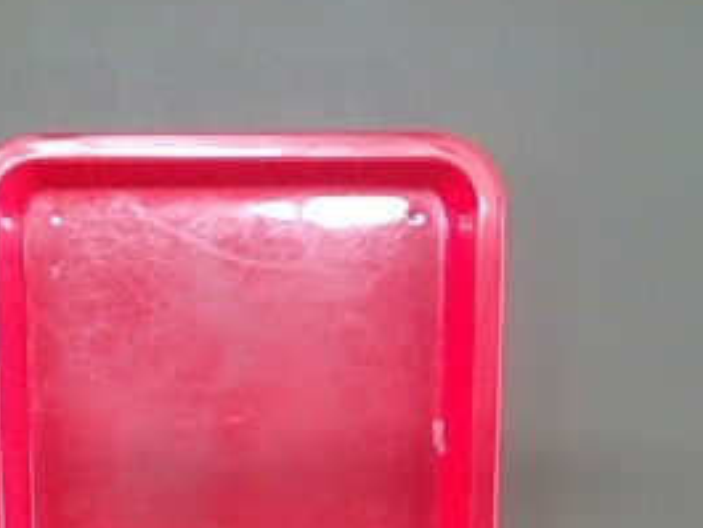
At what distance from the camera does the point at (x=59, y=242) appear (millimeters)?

530

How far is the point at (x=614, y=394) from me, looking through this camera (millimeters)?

556

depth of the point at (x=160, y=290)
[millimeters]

535

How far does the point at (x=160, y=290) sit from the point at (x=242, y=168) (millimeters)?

76

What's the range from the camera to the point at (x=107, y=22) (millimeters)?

535

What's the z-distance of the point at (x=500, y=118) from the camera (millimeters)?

552

